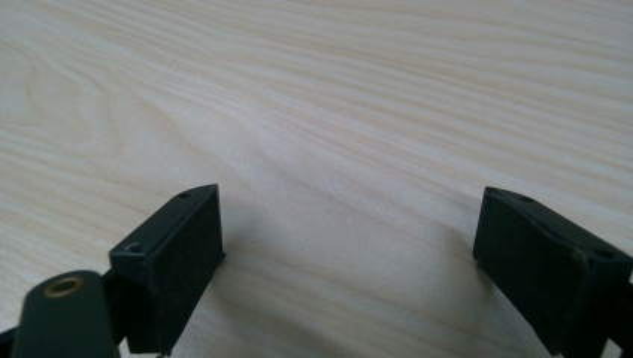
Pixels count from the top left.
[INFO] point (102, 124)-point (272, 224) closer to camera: point (272, 224)
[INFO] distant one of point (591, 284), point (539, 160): point (539, 160)
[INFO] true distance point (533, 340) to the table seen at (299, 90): 115 mm
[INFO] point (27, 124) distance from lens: 127 mm
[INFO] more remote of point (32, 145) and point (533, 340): point (32, 145)
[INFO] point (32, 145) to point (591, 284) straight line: 172 mm
